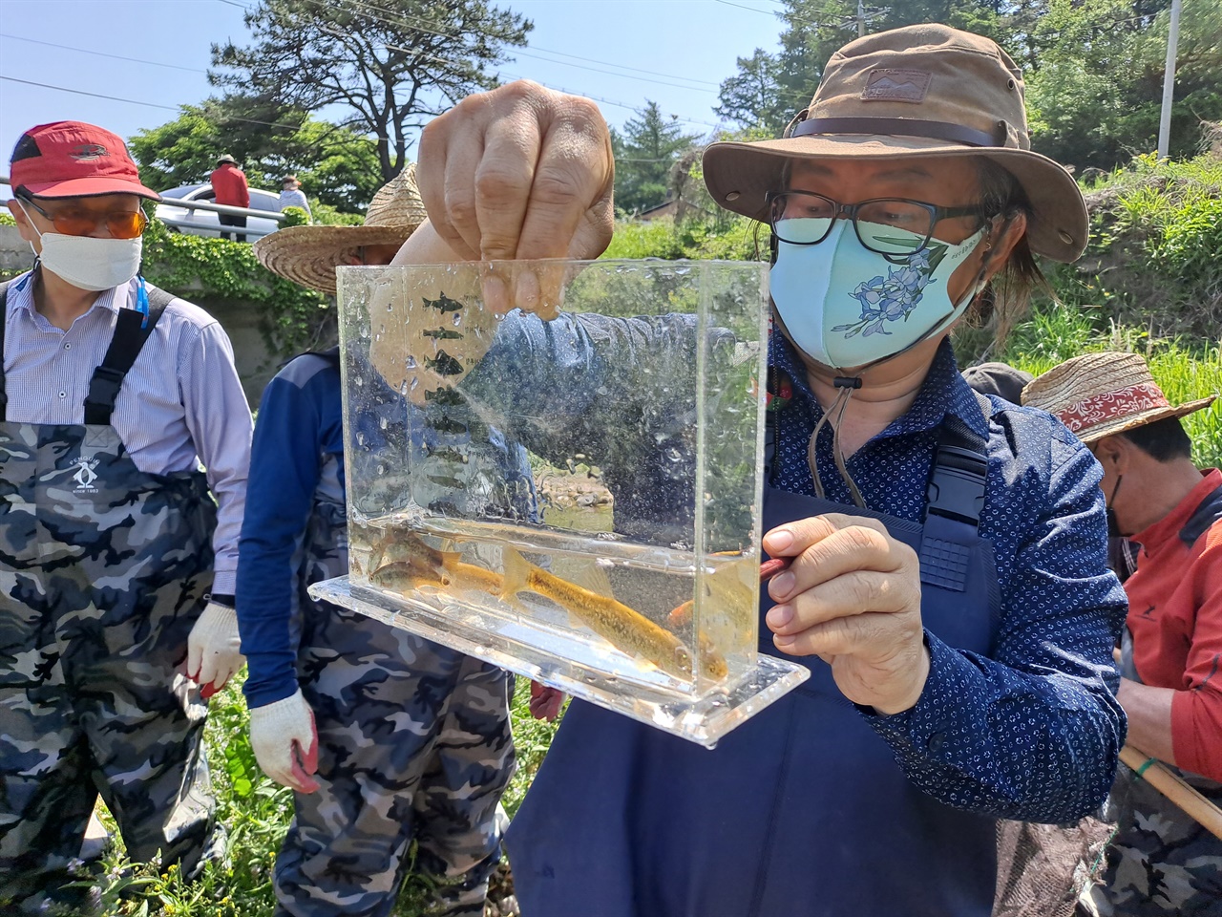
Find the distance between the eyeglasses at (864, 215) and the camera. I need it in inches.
25.1

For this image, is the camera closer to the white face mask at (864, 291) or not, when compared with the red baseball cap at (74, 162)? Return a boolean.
true

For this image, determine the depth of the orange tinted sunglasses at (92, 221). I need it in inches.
44.4

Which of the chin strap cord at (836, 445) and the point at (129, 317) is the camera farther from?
point at (129, 317)

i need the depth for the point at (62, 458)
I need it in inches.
41.2

